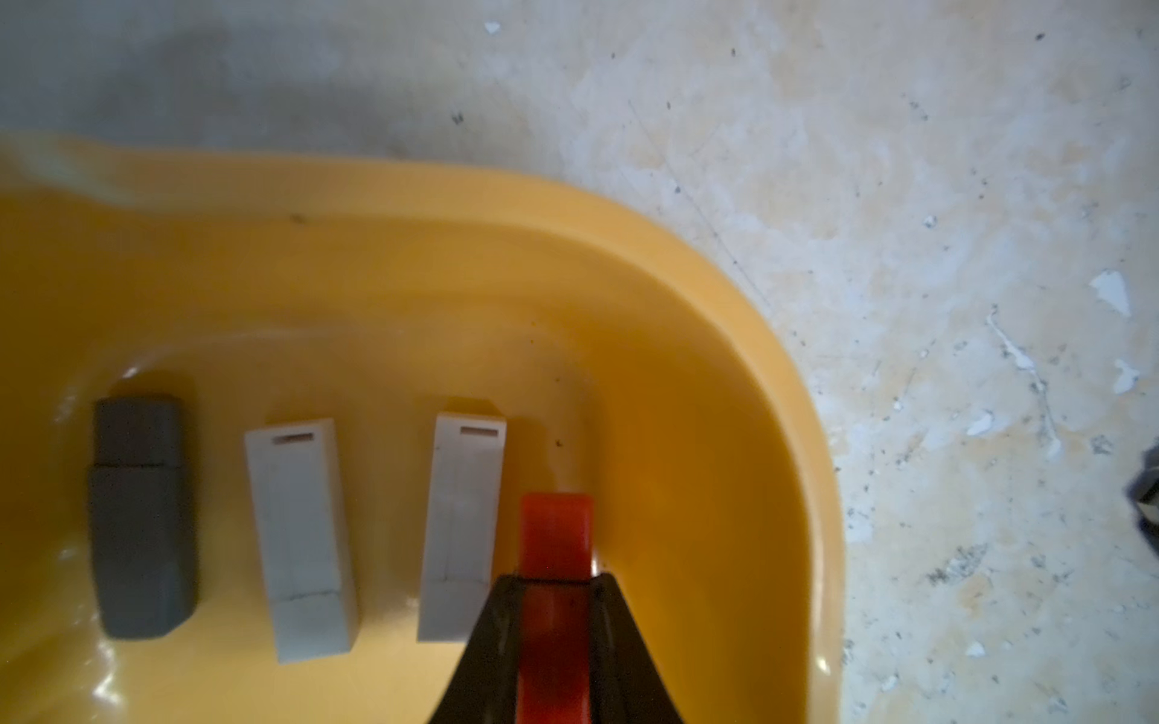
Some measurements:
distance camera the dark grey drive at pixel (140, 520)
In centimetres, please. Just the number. 9.5
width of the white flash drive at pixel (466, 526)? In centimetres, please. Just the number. 1.8
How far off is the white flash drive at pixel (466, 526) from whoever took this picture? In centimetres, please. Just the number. 10.5
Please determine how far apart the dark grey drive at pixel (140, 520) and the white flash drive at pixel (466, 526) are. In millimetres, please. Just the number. 75
